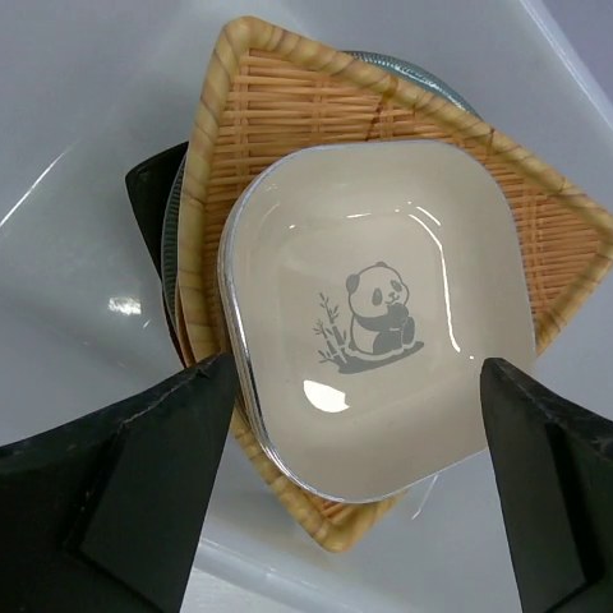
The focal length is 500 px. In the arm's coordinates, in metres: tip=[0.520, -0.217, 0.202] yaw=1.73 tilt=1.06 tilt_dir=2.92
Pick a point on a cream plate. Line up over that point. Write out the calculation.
Cream plate: at (373, 277)
Going straight down, the gripper lands at: (267, 359)
Error right in the image ≈ 0.052 m
Error up in the image ≈ 0.037 m
Image right, in the arm's axes = (cos(yaw), sin(yaw)) = (cos(1.73), sin(1.73)) = (-0.159, 0.987)
Image up, in the arm's axes = (-sin(yaw), cos(yaw)) = (-0.987, -0.159)
Move = error right × image right + error up × image up = 0.052 × (-0.159, 0.987) + 0.037 × (-0.987, -0.159) = (-0.045, 0.045) m
New position = tip + move = (0.520, -0.217) + (-0.045, 0.045) = (0.475, -0.172) m
Distance to move = √((-0.045)² + 0.045²) = 0.064 m
Lined up already (within 0.02 m)? 0.064 ≥ 0.02, so no
